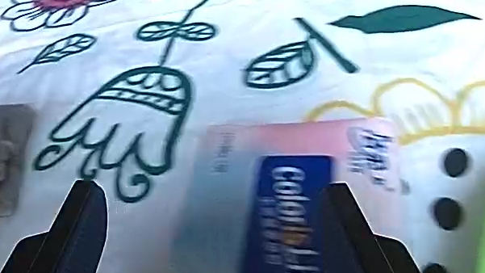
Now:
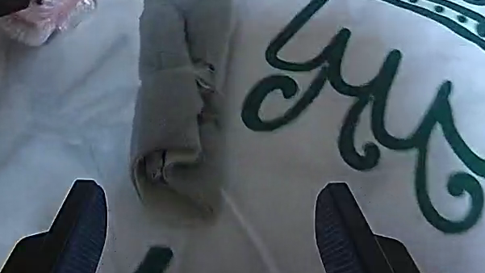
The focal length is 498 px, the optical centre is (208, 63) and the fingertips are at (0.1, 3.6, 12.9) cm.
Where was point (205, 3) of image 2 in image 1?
[18, 113]
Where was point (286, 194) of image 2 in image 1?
[49, 195]
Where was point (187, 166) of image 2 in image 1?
out of view
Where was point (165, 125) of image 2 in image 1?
out of view
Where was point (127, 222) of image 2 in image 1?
out of view
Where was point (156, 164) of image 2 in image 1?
out of view
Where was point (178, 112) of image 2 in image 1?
out of view
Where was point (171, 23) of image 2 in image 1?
out of view
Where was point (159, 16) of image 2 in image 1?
out of view
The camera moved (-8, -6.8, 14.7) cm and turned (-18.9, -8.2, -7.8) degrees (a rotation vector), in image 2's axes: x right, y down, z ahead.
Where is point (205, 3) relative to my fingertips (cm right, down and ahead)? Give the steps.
Same point in image 1: (18, 113)
Lens distortion: too large to triangulate
Depth ~ 18.3 cm
Right of the camera = (x - centre x) * depth / focal length = (205 - 208) * 18.3 / 498 = -0.1 cm
Down from the camera = (y - centre y) * depth / focal length = (3 - 63) * 18.3 / 498 = -2.2 cm
From the fingertips = (right, down, depth) - fingertips = (-0.1, -2.2, 18.3) - (0.1, 3.6, 12.9) = (-0.2, -5.8, 5.4) cm
If I closed now, would that point be between the fingertips? no
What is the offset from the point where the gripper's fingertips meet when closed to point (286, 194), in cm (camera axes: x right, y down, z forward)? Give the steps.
Same point in image 1: (49, 195)
Lens distortion: significant, but it mostly cancels in the depth
Corrected for the turn = (49, 195) rotated by (18.9, 8.2, 7.8) degrees = (123, 10)
Disparity in y = 10 - 194 = -184 px
Pixels from centre = 10 - 63 = -53 px
Depth = (focal length * move down - pixels from centre * move ahead) / disparity = (498 * (-6.8) - (-53) * 14.7) / (-184) = (-3386.4 - (-779.1)) / (-184) = -2607.3 / (-184) = 14.2 cm
Right of the camera ~ 2.3 cm
Down from the camera ~ 3.9 cm
From the fingertips = (right, down, depth) - fingertips = (2.3, 3.9, 14.2) - (0.1, 3.6, 12.9) = (2.2, 0.3, 1.3) cm
If I closed now, would that point be between the fingertips? maybe
